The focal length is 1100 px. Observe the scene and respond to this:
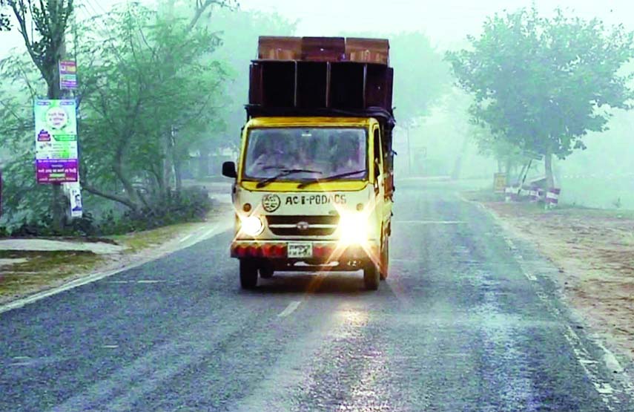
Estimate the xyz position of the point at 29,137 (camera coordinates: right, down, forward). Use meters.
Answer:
(-10.53, -2.50, 40.22)

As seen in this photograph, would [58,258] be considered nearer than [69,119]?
Yes

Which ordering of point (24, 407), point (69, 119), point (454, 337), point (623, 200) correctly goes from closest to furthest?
point (24, 407)
point (454, 337)
point (69, 119)
point (623, 200)

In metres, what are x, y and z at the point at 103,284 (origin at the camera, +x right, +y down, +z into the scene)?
(-3.26, 1.20, 16.77)

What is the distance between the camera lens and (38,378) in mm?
9141

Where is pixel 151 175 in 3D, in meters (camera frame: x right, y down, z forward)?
(-6.69, -1.23, 44.47)

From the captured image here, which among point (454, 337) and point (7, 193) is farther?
point (7, 193)

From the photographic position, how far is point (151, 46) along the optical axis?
143 ft

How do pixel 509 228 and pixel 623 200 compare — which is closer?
pixel 509 228

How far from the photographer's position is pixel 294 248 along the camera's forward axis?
595 inches

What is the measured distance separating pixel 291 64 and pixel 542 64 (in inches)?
1526

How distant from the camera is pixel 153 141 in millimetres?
39281

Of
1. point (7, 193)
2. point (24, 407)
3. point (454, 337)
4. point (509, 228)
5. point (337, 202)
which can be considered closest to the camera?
point (24, 407)

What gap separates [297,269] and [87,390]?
7.84 m

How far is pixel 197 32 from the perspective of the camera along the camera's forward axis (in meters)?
43.7

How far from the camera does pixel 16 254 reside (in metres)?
22.5

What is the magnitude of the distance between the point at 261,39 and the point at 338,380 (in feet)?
33.9

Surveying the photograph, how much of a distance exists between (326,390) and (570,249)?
56.6 feet

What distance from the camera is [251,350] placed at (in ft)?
35.0

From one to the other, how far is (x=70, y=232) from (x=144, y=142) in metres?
10.6

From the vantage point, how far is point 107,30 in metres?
40.4

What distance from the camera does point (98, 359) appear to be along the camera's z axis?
1007cm

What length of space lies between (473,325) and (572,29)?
43763 mm
